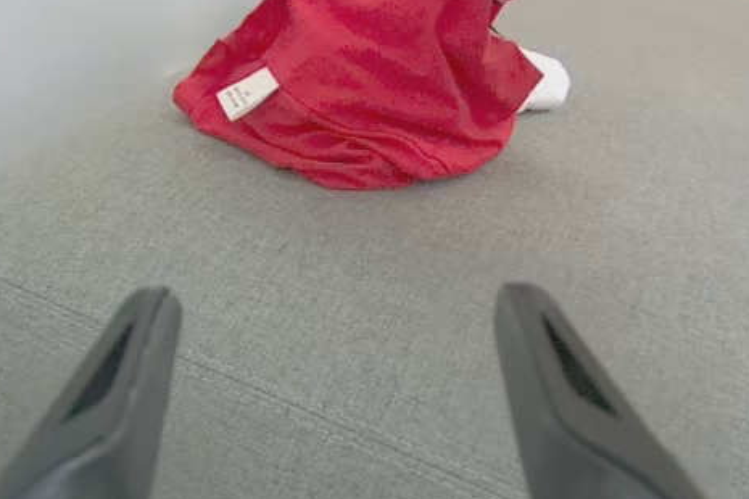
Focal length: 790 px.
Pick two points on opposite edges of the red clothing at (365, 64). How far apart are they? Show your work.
Real span ≈ 18.9 cm
Edge pixels: (175, 93), (511, 43)
Span in pixels = √((511 - 175)² + (93 - 43)²) = 340 px
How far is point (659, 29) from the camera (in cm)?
68.4
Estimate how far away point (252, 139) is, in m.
0.42
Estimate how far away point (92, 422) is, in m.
0.09
